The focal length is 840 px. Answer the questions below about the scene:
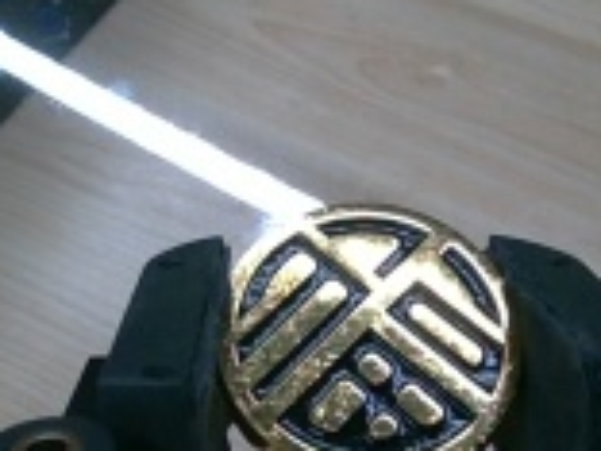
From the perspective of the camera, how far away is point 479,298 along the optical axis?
90 mm

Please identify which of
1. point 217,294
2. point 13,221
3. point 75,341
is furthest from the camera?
point 13,221

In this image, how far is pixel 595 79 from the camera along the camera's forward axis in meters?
0.270

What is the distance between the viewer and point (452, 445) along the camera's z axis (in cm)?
8.3

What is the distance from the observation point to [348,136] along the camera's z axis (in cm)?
25.6

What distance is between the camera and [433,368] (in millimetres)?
87

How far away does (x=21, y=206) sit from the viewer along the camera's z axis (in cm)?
24.1

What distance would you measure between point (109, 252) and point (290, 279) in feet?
0.486

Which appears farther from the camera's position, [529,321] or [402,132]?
[402,132]

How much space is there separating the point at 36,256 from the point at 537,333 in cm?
17.7

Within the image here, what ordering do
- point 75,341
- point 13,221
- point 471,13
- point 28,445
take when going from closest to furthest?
point 28,445 < point 75,341 < point 13,221 < point 471,13

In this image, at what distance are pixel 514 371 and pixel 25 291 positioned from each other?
169mm

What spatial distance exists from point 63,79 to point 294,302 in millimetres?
200

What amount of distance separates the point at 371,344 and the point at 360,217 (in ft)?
0.050

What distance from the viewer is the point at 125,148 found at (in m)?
0.253

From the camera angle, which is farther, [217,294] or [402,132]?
[402,132]

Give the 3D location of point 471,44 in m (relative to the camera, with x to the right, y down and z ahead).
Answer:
(0.056, -0.060, 0.278)

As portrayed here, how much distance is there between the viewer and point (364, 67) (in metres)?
0.272

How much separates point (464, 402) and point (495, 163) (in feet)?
0.571

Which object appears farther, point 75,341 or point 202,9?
point 202,9

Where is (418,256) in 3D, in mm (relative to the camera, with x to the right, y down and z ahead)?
(13, 3, 93)

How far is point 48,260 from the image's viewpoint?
23.1 cm

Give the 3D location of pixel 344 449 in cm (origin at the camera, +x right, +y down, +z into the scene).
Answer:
(0.4, 2.2, 8.4)
